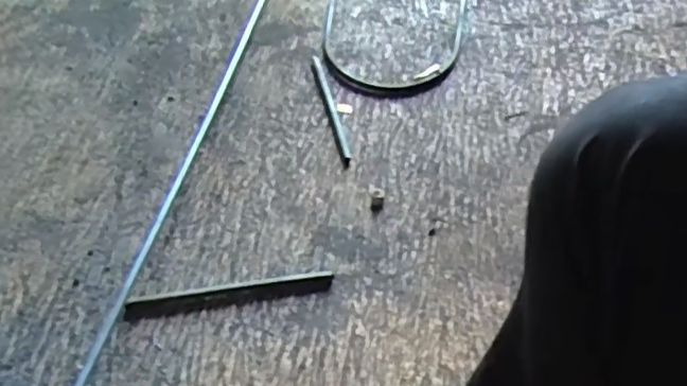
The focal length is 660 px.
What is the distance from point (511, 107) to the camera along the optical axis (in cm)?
102.1

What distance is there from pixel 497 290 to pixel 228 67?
58.4 centimetres

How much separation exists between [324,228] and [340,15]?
488mm

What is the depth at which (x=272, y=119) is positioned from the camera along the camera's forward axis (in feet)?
3.33

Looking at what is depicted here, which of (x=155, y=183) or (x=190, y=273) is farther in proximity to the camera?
(x=155, y=183)

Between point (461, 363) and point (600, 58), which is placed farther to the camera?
point (600, 58)

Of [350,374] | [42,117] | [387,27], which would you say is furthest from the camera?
[387,27]

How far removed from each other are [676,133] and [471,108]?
2.436 ft

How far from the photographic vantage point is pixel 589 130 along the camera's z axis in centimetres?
31.7

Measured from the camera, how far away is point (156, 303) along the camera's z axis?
794 millimetres

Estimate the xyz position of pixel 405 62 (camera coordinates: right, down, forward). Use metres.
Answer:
(0.104, -0.220, 1.106)

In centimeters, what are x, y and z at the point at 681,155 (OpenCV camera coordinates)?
(15.1, -1.7, 29.4)

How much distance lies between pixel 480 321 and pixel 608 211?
1.565ft

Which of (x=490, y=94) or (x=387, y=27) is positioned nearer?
(x=490, y=94)

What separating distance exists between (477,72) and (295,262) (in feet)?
1.52

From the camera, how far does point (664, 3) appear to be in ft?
3.96

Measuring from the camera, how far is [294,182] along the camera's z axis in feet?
3.03

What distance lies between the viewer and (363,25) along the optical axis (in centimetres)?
116.9

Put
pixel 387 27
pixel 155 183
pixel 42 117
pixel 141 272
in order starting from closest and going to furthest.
pixel 141 272 < pixel 155 183 < pixel 42 117 < pixel 387 27

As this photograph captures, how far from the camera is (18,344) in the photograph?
0.77 meters

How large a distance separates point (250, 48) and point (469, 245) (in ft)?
1.78

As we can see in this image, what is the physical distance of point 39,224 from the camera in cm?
88.6

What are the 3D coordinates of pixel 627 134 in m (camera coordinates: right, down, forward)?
(0.129, -0.027, 0.300)
